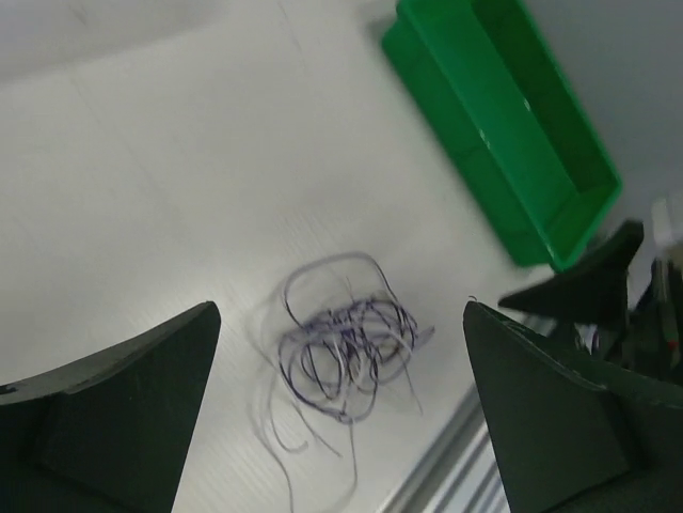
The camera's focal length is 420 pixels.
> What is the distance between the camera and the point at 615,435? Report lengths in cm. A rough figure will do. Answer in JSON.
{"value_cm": 7}
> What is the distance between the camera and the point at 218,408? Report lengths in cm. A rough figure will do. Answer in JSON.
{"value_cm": 33}
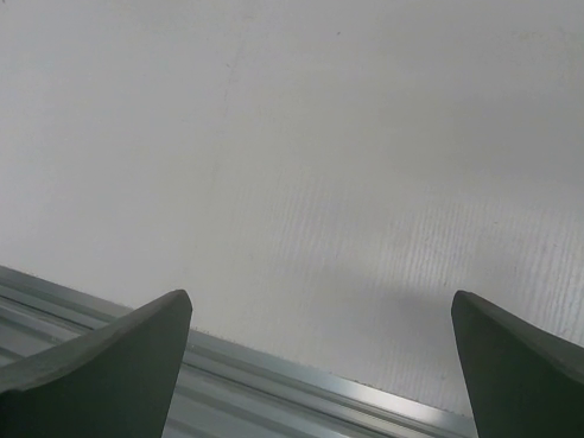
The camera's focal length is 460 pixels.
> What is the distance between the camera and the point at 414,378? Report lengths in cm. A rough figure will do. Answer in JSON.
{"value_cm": 33}
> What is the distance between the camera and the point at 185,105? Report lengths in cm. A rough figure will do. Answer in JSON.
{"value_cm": 43}
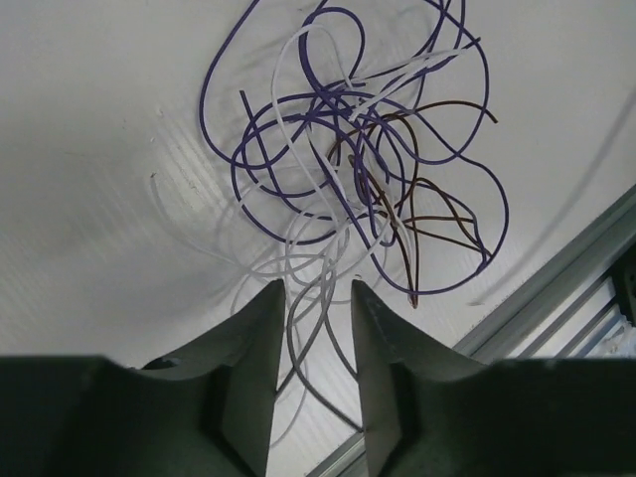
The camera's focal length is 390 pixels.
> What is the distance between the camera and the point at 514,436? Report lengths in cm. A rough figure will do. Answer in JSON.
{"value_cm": 3}
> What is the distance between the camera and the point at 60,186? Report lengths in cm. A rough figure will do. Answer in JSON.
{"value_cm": 16}
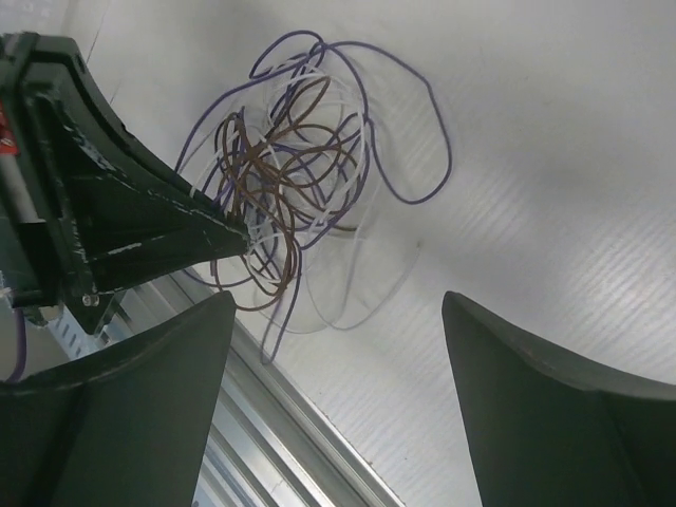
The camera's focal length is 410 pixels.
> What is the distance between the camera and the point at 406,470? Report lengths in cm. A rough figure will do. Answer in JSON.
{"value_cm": 24}
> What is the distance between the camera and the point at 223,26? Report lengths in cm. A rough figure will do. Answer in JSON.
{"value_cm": 26}
